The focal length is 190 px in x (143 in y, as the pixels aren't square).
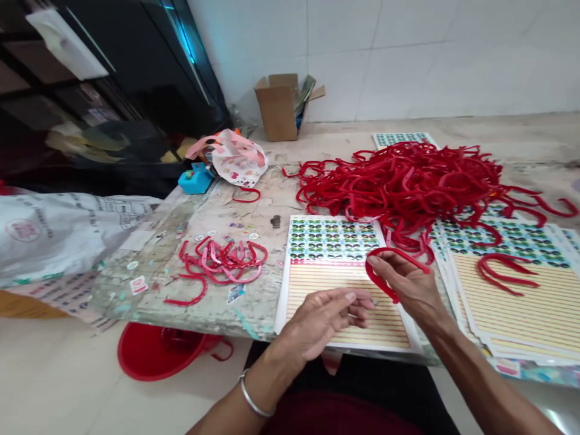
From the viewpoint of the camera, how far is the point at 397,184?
0.446m

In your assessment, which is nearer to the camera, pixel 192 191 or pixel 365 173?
pixel 365 173

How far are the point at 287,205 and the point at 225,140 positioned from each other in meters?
0.374

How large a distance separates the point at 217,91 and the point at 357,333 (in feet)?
4.149

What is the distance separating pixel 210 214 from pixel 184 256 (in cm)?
18.1

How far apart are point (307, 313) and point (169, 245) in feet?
1.405

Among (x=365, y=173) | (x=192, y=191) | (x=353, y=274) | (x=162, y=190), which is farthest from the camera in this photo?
(x=162, y=190)

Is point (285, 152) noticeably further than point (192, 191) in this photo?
Yes

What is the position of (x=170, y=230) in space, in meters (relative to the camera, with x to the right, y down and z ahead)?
(-0.341, 0.049, 0.531)

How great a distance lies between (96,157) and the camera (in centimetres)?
71.9

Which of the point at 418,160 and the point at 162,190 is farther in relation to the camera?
the point at 162,190

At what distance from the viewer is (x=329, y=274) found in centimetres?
39.0

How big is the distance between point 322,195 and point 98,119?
4089 mm

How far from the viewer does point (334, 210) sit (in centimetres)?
52.8

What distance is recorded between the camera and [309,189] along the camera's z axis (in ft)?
1.900

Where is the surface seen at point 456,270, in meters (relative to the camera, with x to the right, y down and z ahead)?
(0.337, 0.143, 0.397)

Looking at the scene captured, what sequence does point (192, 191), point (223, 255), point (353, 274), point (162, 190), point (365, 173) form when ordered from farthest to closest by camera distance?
point (162, 190), point (192, 191), point (365, 173), point (223, 255), point (353, 274)

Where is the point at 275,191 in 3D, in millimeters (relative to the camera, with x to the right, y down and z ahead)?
(-48, -115, 624)

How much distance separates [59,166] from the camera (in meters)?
0.978

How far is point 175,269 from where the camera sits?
0.441 m

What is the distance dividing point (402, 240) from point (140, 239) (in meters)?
0.676

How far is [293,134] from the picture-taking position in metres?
0.857

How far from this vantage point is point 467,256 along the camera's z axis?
0.417m
